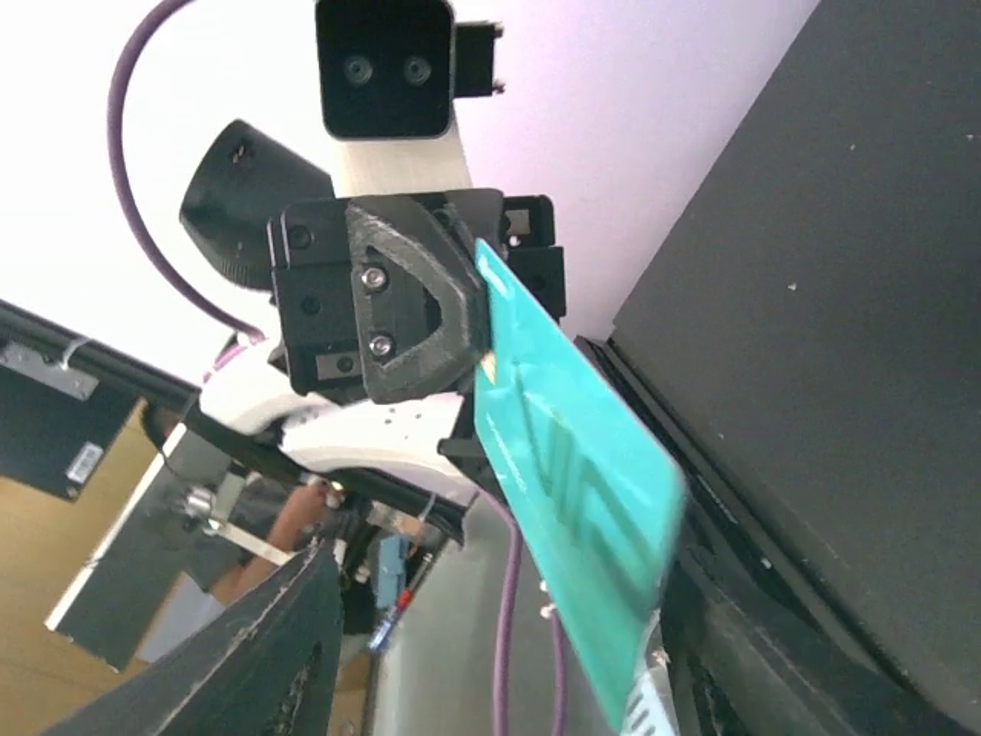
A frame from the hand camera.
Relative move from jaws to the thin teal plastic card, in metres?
Right by 0.014 m, up by 0.015 m and forward by 0.003 m
